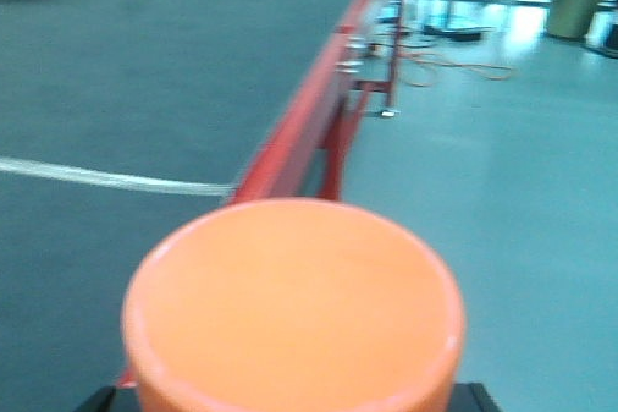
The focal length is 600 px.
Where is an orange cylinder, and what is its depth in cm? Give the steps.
Location: (293, 327)
Opposite edges: (138, 385), (451, 385)
Size in pixels = 451 − 138 = 313 px
Real size ≈ 4.1 cm
Distance from the camera = focal length × real size / size in pixels = 600 × 4.1 / 313 = 7.9 cm
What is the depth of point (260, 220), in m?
0.10
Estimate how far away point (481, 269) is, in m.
1.85
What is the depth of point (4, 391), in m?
0.46
